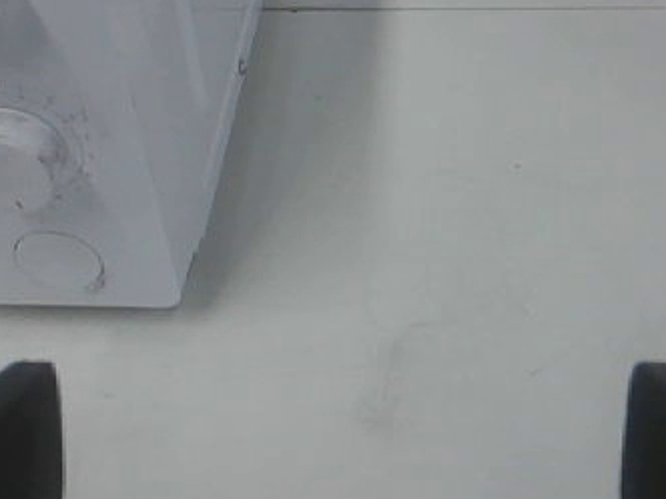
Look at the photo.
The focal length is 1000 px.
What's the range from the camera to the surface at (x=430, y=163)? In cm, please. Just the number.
50.6
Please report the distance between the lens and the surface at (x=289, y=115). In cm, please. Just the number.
53.8
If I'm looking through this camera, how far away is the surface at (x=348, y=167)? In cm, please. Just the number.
50.7
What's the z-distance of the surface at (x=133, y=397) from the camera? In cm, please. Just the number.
41.8
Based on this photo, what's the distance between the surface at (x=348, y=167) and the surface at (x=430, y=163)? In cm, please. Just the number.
4.2
